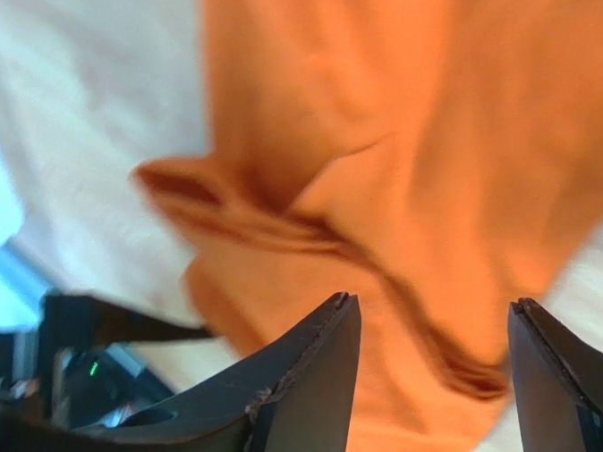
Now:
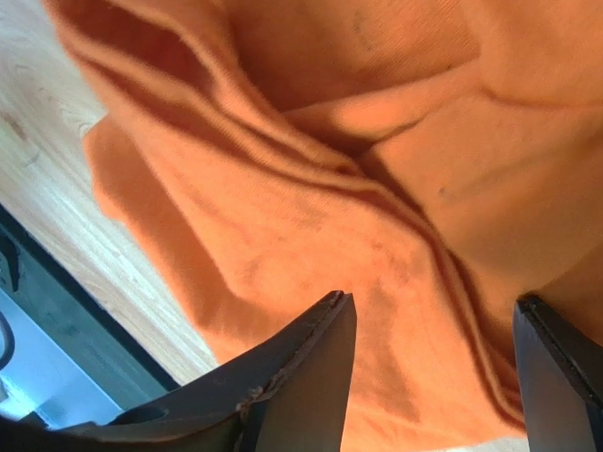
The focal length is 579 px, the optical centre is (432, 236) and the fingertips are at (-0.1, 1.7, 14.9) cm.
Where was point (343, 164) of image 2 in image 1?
[316, 234]
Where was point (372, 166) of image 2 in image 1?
[333, 231]
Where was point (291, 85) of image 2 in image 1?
[284, 198]
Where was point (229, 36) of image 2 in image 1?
[241, 178]
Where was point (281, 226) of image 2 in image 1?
[284, 286]
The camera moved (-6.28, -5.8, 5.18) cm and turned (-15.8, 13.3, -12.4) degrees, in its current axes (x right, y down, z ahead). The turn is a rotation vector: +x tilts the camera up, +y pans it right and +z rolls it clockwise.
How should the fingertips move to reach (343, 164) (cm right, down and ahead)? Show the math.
In image 1: (316, 234)
Lens distortion: small
With the camera's turn undone = (316, 234) rotated by (15.8, -13.3, 12.4) degrees = (180, 19)
Shift in x = 180 - 343 = -163 px
Pixels from centre = 180 - 432 = -252 px
Depth = (focal length * move right - pixels from centre * move ahead) / shift = (579 * (-6.28) - (-252) * 5.18) / (-163) = (-3636.12 - (-1305.36)) / (-163) = -2330.76 / (-163) = 14.3 cm
Right of the camera = (x - centre x) * depth / focal length = (343 - 432) * 14.3 / 579 = -2.2 cm
Down from the camera = (y - centre y) * depth / focal length = (164 - 236) * 14.3 / 579 = -1.8 cm
Offset = (right, down, depth) - fingertips = (-2.2, -1.8, 14.3) - (-0.1, 1.7, 14.9) = (-2.1, -3.5, -0.6) cm
Between the fingers? no
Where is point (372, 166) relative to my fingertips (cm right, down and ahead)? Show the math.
In image 1: (333, 231)
Lens distortion: small
With the camera's turn undone = (333, 231) rotated by (15.8, -13.3, 12.4) degrees = (200, 21)
Shift in x = 200 - 372 = -172 px
Pixels from centre = 200 - 432 = -232 px
Depth = (focal length * move right - pixels from centre * move ahead) / shift = (579 * (-6.28) - (-232) * 5.18) / (-172) = (-3636.12 - (-1201.76)) / (-172) = -2434.36 / (-172) = 14.2 cm
Right of the camera = (x - centre x) * depth / focal length = (372 - 432) * 14.2 / 579 = -1.5 cm
Down from the camera = (y - centre y) * depth / focal length = (166 - 236) * 14.2 / 579 = -1.7 cm
Offset = (right, down, depth) - fingertips = (-1.5, -1.7, 14.2) - (-0.1, 1.7, 14.9) = (-1.4, -3.4, -0.7) cm
Between the fingers? no
